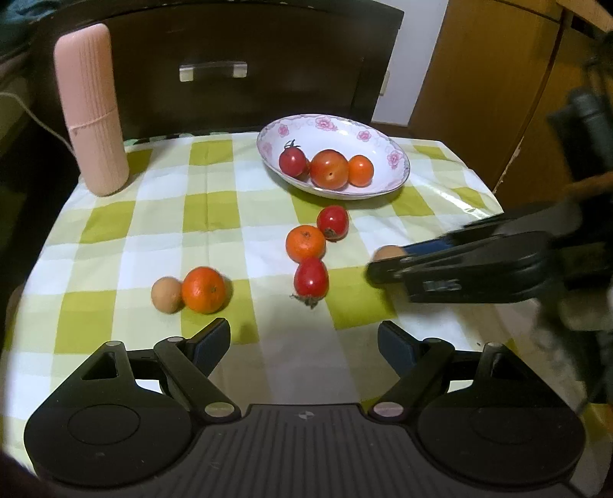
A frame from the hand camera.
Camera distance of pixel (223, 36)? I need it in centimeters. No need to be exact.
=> approx. 28 centimeters
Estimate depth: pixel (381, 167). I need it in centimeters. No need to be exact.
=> approx. 35 centimeters
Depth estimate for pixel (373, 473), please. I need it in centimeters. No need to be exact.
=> approx. 4 centimeters
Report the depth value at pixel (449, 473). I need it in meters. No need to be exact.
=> approx. 0.04 meters
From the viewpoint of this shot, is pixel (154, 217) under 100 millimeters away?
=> no
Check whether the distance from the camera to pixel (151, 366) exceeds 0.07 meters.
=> yes
